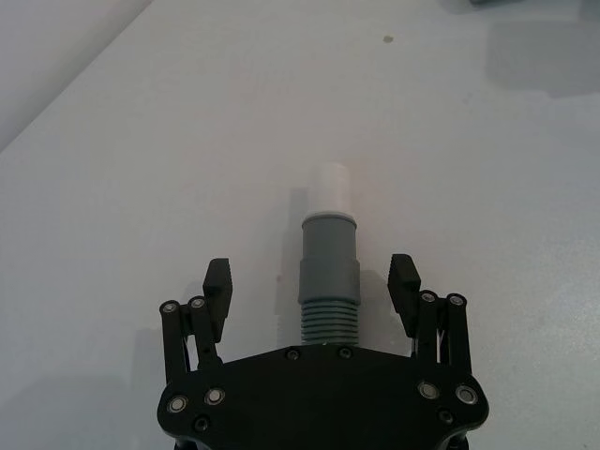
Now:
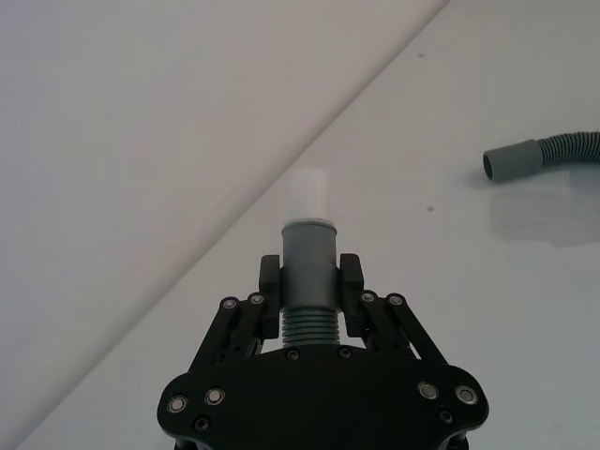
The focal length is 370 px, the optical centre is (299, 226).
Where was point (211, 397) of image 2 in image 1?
on the gripper
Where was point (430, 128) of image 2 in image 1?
out of view
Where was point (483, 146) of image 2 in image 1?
out of view
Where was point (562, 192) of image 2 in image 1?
[563, 22]
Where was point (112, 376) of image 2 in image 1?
out of view
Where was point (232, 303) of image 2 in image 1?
on the gripper
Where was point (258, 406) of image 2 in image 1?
on the gripper
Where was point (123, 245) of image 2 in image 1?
out of view
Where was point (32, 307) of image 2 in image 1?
out of view
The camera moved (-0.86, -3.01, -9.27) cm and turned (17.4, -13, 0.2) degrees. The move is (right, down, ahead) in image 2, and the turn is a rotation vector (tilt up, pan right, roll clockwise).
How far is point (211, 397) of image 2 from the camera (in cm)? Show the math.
In image 1: it moves with the camera, so can't triangulate
Depth by eye ≈ 9.3 cm
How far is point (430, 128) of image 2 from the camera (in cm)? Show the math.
In image 1: out of view, so can't triangulate
Depth by eye ≈ 38.8 cm
